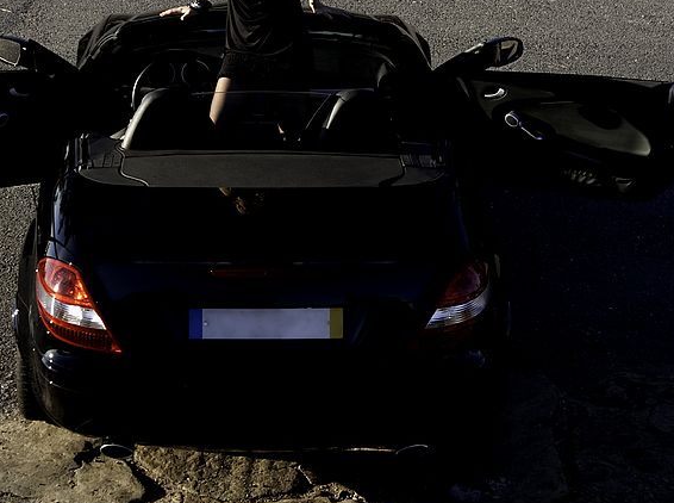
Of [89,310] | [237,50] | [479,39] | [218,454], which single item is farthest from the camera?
[479,39]

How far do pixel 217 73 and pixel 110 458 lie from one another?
1989 millimetres

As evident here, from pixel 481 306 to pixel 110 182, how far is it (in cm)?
132

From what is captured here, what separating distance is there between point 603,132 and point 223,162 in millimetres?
2098

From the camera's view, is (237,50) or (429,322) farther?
(237,50)

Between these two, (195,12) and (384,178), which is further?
(195,12)

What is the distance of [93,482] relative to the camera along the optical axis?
440cm

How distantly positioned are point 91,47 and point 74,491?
2.55m

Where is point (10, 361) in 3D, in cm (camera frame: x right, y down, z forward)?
(-139, 47, 506)

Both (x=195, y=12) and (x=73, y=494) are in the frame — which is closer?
(x=73, y=494)

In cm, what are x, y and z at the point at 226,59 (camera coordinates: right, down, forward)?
(-51, -89, 548)

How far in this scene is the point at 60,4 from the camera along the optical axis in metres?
9.55

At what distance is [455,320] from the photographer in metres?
3.89

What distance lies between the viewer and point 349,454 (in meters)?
4.60

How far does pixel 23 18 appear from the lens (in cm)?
922

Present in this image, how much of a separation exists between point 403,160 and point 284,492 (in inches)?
50.7

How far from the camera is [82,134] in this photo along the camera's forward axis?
4.54 meters

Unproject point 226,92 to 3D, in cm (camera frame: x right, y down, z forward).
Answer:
(-44, -63, 474)

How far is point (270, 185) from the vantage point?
4.02m

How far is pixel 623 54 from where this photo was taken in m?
8.91

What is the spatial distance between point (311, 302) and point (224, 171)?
0.63 metres

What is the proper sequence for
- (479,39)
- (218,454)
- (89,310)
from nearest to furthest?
1. (89,310)
2. (218,454)
3. (479,39)

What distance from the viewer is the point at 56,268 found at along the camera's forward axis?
387 cm
